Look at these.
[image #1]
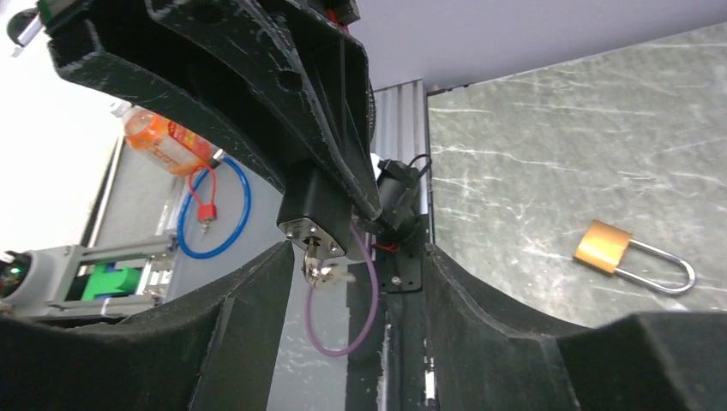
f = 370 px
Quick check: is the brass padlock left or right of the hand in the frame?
right
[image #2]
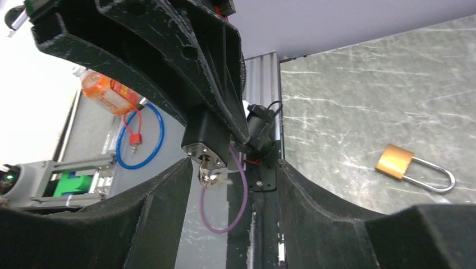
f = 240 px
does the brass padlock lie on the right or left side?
right
